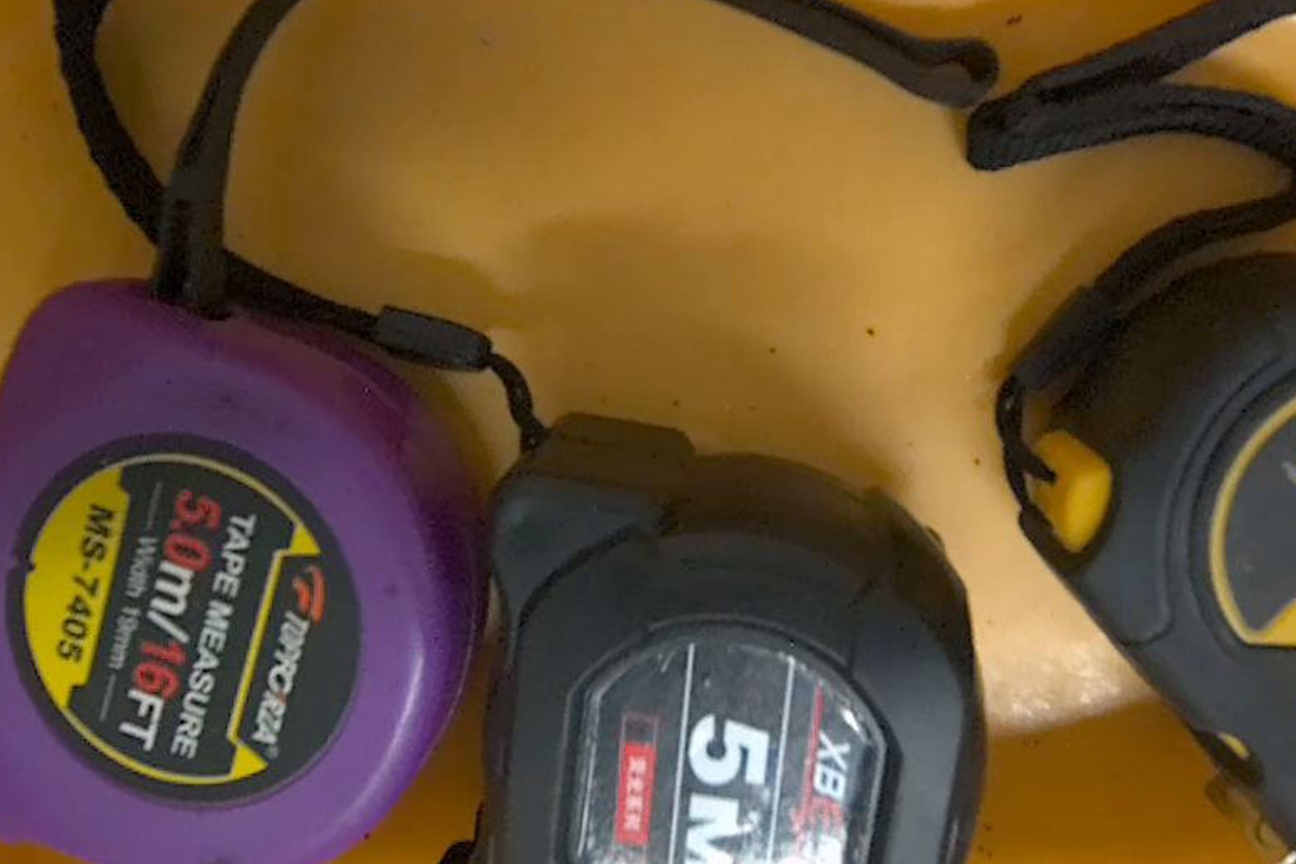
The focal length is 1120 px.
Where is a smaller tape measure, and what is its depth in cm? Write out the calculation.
Pixel: (738, 728)
Edges: (493, 692), (979, 787)
Size in pixels = sqrt((979 - 493)^2 + (787 - 692)^2) = 495 px
Physical size ≈ 6.0 cm
Depth = focal length * physical size / size in pixels = 1120 * 6.0 / 495 = 13.6 cm
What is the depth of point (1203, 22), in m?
0.156
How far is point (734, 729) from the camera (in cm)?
13.6
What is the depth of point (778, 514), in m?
0.138
